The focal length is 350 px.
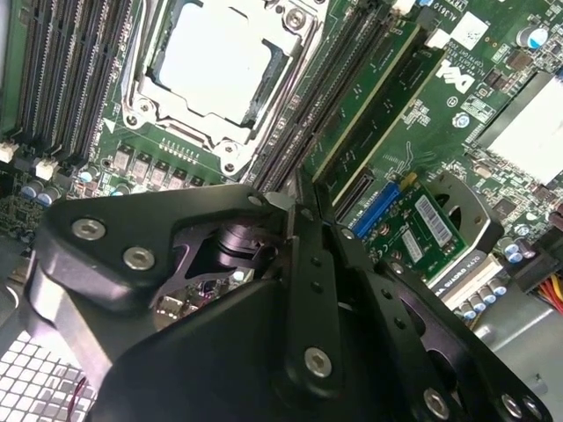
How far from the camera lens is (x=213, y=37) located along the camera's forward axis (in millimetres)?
153

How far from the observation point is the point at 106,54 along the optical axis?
16.3 cm

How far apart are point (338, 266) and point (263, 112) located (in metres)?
0.09

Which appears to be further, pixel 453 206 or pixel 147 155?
pixel 147 155

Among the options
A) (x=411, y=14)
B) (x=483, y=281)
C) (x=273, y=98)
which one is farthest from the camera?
(x=483, y=281)

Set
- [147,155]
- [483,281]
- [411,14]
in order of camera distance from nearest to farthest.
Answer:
[411,14], [147,155], [483,281]

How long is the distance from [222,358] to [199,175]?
0.15 meters

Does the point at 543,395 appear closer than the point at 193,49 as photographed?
No

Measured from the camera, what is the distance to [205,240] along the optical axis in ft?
0.37

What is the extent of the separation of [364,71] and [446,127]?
2.17 inches

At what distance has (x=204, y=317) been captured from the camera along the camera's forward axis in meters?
0.07

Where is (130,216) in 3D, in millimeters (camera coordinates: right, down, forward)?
(-35, 2, 82)

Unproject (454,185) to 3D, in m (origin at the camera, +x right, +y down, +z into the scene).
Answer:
(0.079, -0.011, 0.158)

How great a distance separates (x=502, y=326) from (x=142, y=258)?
0.25 m

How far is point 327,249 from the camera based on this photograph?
0.12 meters

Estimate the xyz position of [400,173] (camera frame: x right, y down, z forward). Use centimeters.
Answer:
(6.7, -1.9, 19.5)

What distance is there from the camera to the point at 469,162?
190 millimetres

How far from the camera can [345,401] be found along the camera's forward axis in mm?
65

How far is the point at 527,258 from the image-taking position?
0.710 ft

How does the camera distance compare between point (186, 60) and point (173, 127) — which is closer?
point (186, 60)

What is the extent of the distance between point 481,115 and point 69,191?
23.3cm

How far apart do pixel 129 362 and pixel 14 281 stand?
0.20m

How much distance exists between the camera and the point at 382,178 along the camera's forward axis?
0.20 m
